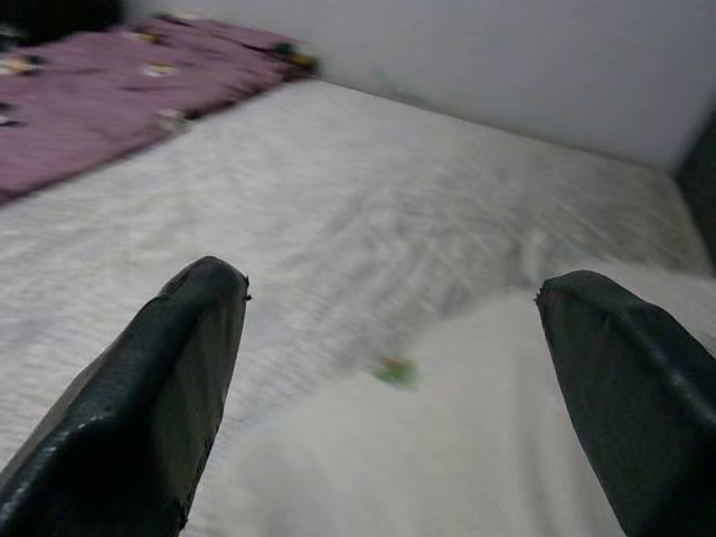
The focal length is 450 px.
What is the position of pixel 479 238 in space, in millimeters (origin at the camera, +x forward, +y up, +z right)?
(802, 45, 213)

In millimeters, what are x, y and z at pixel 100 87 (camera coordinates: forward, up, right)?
(1073, 416, -609)

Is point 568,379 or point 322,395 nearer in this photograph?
point 568,379

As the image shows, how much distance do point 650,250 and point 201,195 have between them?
2.705 ft

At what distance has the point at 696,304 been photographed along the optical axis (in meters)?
0.46

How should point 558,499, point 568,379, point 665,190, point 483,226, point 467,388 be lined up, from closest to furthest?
1. point 568,379
2. point 558,499
3. point 467,388
4. point 483,226
5. point 665,190

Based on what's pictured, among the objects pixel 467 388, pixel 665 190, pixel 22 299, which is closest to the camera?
pixel 467 388

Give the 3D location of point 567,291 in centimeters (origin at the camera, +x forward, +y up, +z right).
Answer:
(9.2, -0.5, 4.2)

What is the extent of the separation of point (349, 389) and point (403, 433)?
0.224ft

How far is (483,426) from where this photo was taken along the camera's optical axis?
31.3cm

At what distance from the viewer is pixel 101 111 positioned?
0.96 meters

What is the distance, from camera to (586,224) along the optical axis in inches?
35.15

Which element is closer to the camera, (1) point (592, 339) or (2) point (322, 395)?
(1) point (592, 339)

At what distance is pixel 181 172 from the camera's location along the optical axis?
33.52 inches

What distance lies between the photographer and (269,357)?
1.747 ft

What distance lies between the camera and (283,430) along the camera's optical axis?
37.3 centimetres

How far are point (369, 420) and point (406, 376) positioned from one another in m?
0.05

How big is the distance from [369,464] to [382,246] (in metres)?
0.47

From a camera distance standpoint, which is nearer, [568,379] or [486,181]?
[568,379]

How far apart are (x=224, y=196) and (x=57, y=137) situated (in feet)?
1.17

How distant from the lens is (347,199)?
848mm

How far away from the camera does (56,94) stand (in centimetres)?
101.1
